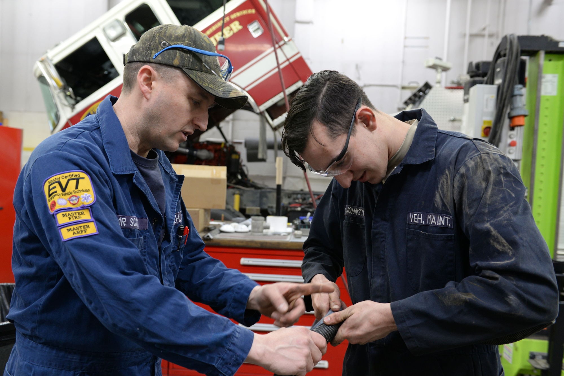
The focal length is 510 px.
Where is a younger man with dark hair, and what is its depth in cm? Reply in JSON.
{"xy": [417, 237], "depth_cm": 102.5}
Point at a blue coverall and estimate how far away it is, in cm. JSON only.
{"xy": [114, 267], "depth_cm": 84.7}
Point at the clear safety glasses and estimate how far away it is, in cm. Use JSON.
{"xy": [220, 58], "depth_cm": 114.0}
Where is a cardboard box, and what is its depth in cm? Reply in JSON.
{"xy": [203, 186], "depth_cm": 219.0}
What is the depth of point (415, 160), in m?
1.029
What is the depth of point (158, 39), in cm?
100.6
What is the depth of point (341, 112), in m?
1.041
